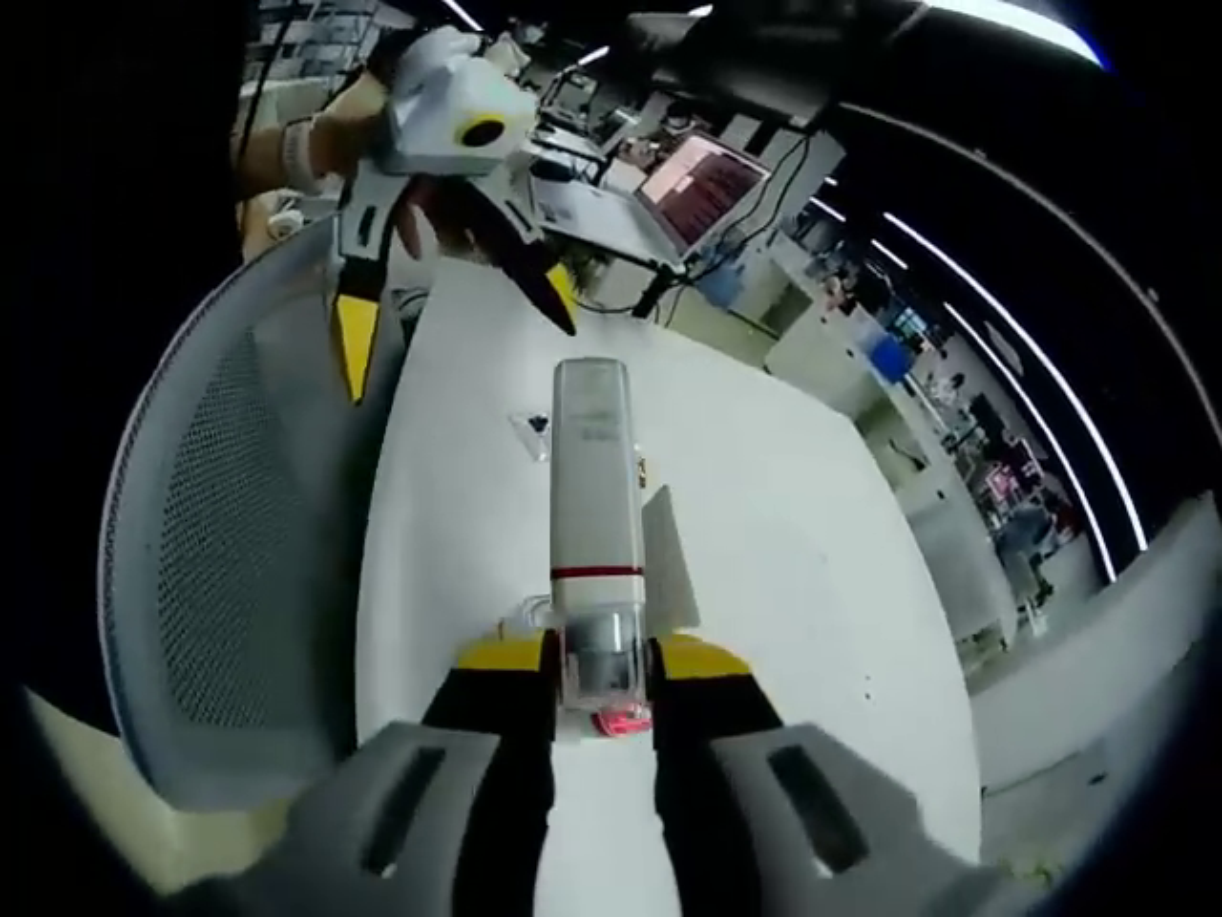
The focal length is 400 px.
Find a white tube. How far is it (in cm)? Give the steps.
Location: (594, 488)
Endpoints: (550, 549), (642, 545)
Span in the image = sqrt((642 - 550)^2 + (549 - 545)^2) = 92 px
Physical span: about 2.8 cm
Depth = focal length * physical span / span in the image = 400 * 2.8 / 92 = 12.2 cm
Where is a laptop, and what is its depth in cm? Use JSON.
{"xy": [697, 191], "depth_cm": 59.8}
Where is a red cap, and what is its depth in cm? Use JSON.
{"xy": [621, 719], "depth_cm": 15.0}
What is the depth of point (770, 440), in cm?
67.2
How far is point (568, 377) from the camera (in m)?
0.147
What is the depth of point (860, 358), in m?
2.231
